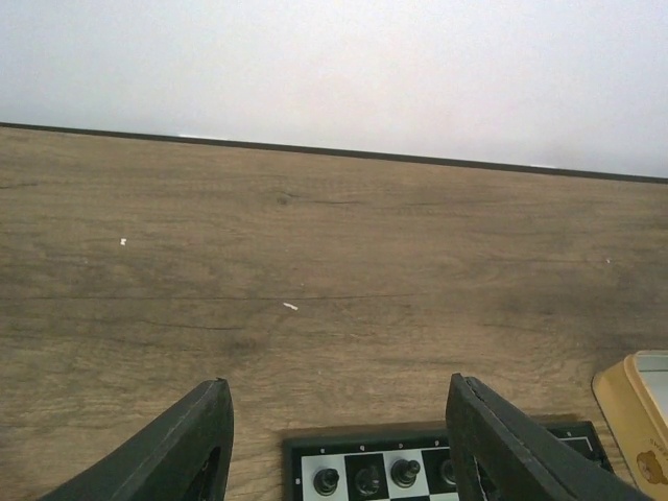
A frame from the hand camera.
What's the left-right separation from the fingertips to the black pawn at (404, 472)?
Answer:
right: 4.9 cm
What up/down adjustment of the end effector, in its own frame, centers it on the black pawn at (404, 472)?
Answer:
down: 20.7 cm
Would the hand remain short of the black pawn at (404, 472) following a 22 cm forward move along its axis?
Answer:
no
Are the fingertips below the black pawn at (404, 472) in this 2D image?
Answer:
no
